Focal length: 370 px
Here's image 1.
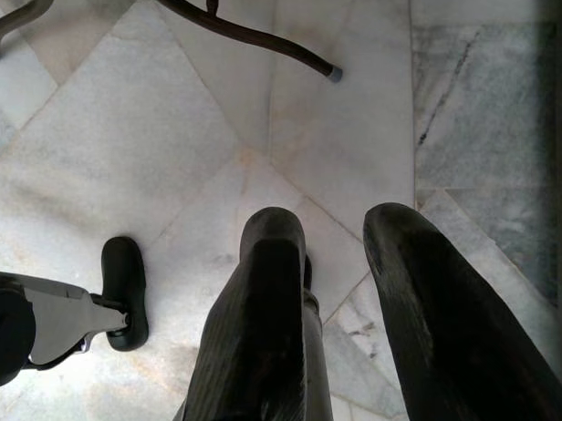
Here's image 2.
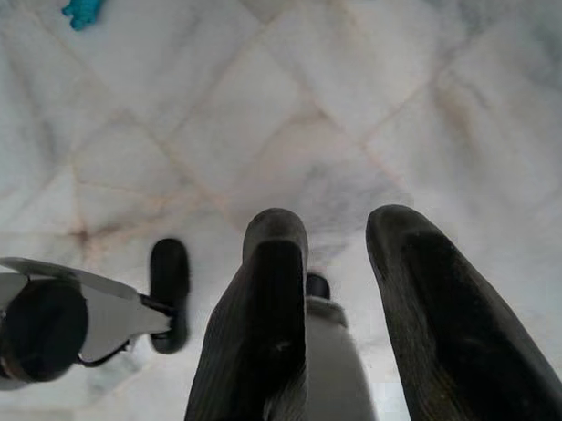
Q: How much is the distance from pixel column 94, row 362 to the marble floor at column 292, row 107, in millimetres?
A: 489 mm
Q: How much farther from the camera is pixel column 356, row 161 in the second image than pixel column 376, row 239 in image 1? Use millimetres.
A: 559 mm
